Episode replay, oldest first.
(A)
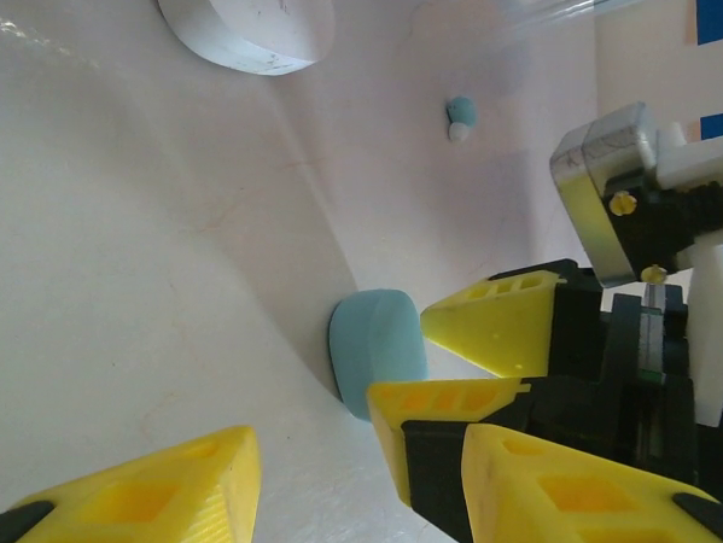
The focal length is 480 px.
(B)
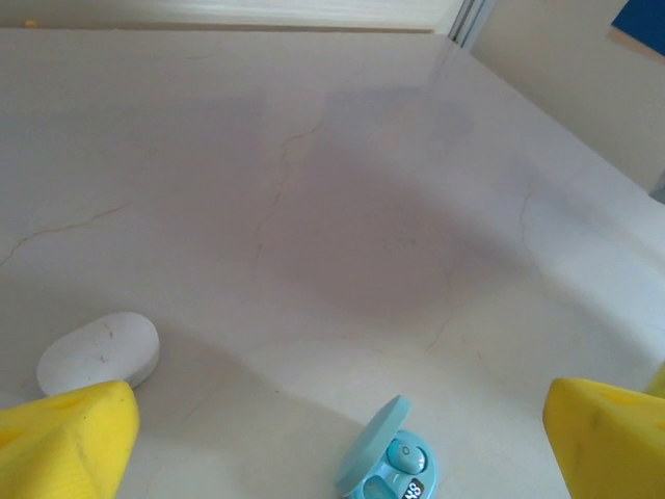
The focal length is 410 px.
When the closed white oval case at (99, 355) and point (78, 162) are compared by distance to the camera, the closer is the closed white oval case at (99, 355).
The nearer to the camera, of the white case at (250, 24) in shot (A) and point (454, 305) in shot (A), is the white case at (250, 24) in shot (A).
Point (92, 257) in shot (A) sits 12.1 centimetres from the camera.
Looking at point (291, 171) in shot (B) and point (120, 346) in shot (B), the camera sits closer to point (120, 346) in shot (B).
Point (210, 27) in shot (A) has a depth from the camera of 13.2 centimetres.
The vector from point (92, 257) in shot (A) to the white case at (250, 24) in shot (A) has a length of 7.8 centimetres.
